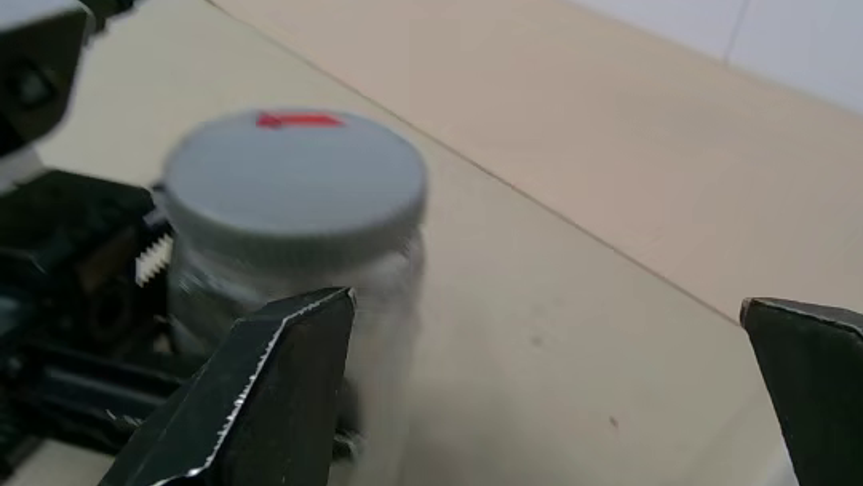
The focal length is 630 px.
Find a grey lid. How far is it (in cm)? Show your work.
Location: (299, 189)
Opposite edges: (165, 189), (425, 189)
Size in the image = 425 - 165 = 260 px
Physical size ≈ 4.8 cm
Depth = focal length × physical size / size in the image = 630 × 4.8 / 260 = 11.6 cm
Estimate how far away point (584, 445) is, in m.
0.235
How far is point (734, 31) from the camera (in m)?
0.660
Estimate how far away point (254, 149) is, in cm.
12.9
